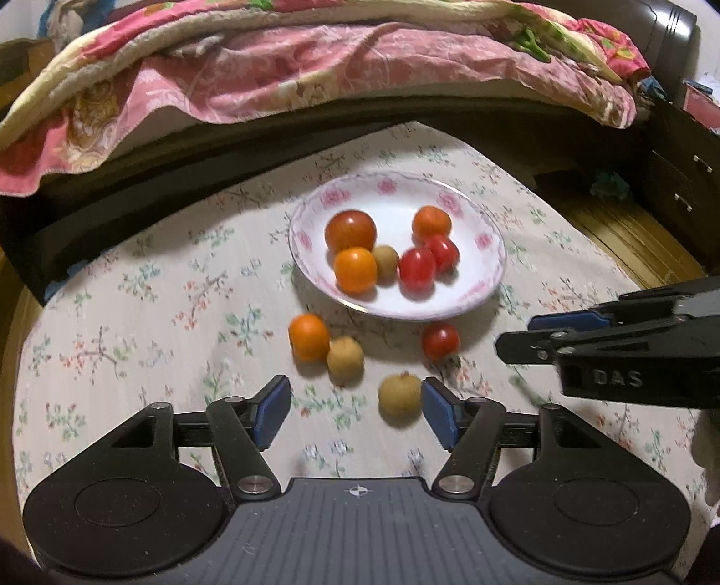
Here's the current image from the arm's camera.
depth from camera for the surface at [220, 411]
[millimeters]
91mm.
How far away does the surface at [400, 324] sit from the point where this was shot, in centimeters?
I'd say 26cm.
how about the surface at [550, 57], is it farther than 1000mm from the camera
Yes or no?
No
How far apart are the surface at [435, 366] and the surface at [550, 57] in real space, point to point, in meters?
Straight line: 0.70m.
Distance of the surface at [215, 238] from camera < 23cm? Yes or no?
No
